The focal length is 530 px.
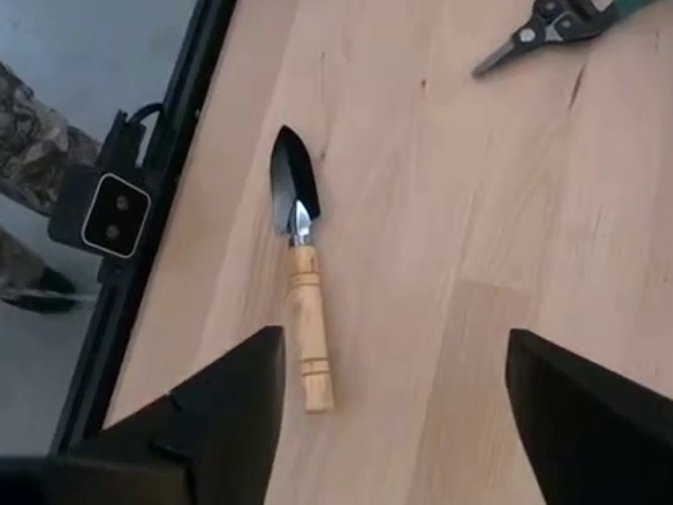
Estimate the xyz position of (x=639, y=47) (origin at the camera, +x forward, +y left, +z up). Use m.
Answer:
(0.291, -0.172, 0.116)

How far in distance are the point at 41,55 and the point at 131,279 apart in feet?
4.853

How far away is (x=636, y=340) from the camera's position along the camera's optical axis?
0.258 metres

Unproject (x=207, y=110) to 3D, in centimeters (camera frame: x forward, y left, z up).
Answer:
(35.4, 8.5, 9.4)

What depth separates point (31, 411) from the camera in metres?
1.258

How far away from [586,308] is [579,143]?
92 mm

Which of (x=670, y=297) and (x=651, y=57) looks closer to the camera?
(x=670, y=297)

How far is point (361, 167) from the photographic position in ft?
1.038

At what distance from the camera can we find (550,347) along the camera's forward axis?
0.095 meters

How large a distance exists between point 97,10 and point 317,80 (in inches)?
56.57

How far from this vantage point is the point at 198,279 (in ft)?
1.072

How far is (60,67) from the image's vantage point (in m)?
1.473

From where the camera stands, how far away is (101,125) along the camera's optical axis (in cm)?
139.4

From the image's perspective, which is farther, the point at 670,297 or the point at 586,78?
the point at 586,78

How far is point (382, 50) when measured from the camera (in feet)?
1.085

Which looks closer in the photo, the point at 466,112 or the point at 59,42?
the point at 466,112

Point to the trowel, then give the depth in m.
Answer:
(301, 274), 0.294 m

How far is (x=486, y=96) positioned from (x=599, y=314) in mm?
139
